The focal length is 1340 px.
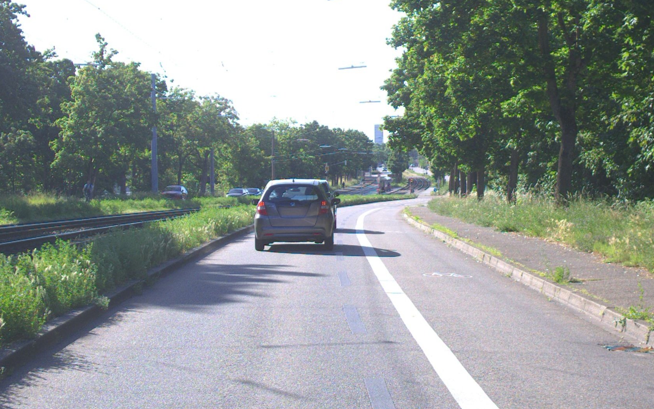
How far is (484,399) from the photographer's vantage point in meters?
9.28

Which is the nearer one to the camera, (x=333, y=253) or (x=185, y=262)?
(x=185, y=262)

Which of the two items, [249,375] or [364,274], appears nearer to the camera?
[249,375]

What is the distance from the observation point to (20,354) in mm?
10380

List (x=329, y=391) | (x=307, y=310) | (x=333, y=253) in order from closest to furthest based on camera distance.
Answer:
1. (x=329, y=391)
2. (x=307, y=310)
3. (x=333, y=253)

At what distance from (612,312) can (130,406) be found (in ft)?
24.8

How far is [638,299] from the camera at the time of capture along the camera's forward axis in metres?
15.6

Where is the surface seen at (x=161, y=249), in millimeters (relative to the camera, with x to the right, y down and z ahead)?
(-2554, 691, 20698)

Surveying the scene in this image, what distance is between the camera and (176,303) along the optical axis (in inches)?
636

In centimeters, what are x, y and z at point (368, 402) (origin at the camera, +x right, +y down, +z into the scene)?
(28, 134, 917)

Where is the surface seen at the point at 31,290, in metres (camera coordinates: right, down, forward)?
(-2.51, 0.73, 11.38)

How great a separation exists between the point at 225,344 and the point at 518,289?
25.9ft

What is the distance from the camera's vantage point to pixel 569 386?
9996mm

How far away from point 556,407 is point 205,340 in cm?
438

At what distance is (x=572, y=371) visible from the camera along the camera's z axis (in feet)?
35.4

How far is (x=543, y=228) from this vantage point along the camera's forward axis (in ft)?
108

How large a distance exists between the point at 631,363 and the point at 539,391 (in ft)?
6.61

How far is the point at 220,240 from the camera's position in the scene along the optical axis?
94.3 feet

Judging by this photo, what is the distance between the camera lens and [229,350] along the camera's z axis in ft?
38.7

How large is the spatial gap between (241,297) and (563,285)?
4530 mm

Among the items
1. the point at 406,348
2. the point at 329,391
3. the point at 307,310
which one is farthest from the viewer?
the point at 307,310

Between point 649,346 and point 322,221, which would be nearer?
point 649,346

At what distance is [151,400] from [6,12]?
159ft
